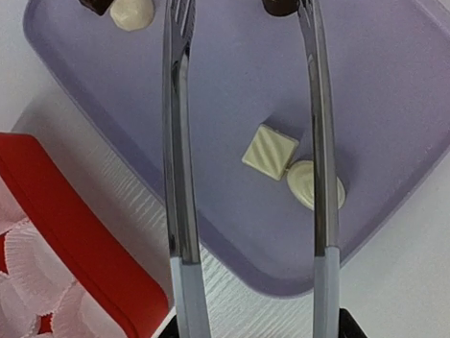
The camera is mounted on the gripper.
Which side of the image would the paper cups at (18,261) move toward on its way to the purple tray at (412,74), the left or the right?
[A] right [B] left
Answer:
A
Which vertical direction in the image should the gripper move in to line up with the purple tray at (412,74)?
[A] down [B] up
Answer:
B
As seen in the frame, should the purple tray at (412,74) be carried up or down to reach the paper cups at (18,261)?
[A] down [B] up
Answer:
A
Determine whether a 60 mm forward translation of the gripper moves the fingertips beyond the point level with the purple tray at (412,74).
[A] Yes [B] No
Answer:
B
